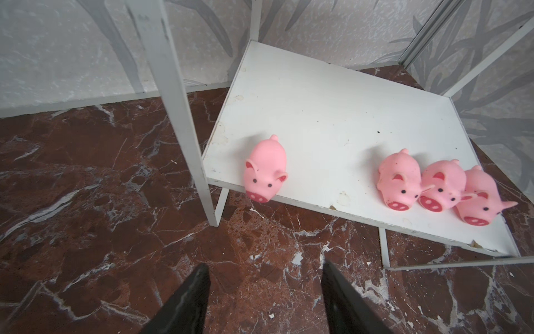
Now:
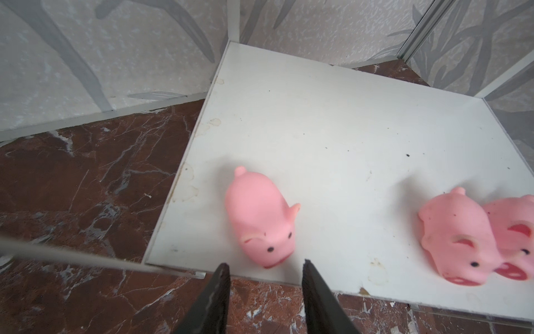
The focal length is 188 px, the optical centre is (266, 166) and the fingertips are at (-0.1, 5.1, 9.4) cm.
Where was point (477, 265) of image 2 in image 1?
[405, 192]
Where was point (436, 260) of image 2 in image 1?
[383, 195]
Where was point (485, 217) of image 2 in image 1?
[417, 167]
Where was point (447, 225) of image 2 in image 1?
[390, 170]
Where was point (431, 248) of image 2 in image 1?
[381, 187]
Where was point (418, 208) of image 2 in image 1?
[378, 166]
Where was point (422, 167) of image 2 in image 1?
[387, 141]
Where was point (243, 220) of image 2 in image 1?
[258, 161]
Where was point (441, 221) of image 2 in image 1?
[388, 168]
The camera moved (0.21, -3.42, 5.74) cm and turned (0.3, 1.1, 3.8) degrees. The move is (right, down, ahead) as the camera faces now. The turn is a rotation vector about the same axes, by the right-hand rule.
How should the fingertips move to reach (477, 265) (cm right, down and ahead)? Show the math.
Same point in image 1: (405, 192)
Lens distortion: small
Without the rotation = (405, 192) rotated by (-0.3, -1.1, -3.8) degrees = (401, 184)
Parallax in y = 184 - 265 = -81 px
Pixels from centre = 184 - 166 = 18 px
Depth = (focal length * move down - pixels from centre * move ahead) / parallax = (188 * (-3.42) - 18 * 5.74) / (-81) = (-642.96 - 103.32) / (-81) = -746.28 / (-81) = 9.2 cm
Right of the camera ~ 10.5 cm
Down from the camera ~ 4.6 cm
Offset = (right, down, depth) - fingertips = (10.5, 4.6, 9.2) - (-0.1, 5.1, 9.4) = (10.6, -0.5, -0.2) cm
Would closing now pinch that exact spot? no
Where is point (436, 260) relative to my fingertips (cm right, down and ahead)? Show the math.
Same point in image 1: (383, 195)
Lens distortion: small
Without the rotation = (383, 195) rotated by (-0.3, -1.1, -3.8) degrees = (380, 188)
Parallax in y = 188 - 260 = -72 px
Pixels from centre = 188 - 166 = 22 px
Depth = (focal length * move down - pixels from centre * move ahead) / parallax = (188 * (-3.42) - 22 * 5.74) / (-72) = (-642.96 - 126.28) / (-72) = -769.24 / (-72) = 10.7 cm
Right of the camera ~ 9.8 cm
Down from the camera ~ 5.1 cm
Offset = (right, down, depth) - fingertips = (9.8, 5.1, 10.7) - (-0.1, 5.1, 9.4) = (9.9, 0.0, 1.3) cm
Would closing now pinch that exact spot? no
